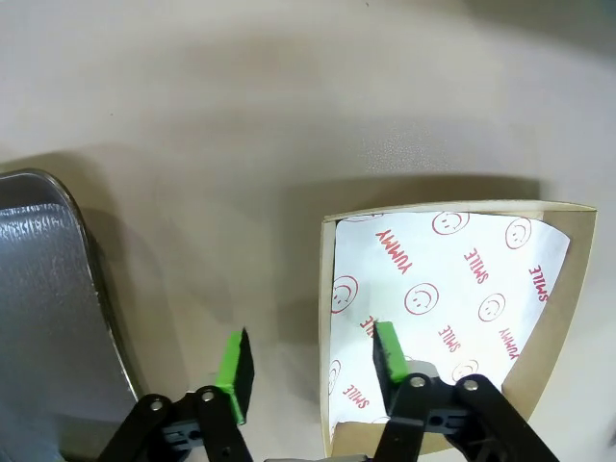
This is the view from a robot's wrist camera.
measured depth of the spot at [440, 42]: 127 millimeters.
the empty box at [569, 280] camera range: 142 millimeters.
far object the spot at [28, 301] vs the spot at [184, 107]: The spot at [28, 301].
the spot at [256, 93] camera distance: 132 millimeters.
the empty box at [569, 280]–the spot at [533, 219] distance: 38 millimeters.
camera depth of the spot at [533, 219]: 151 millimeters.
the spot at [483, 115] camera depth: 138 millimeters.
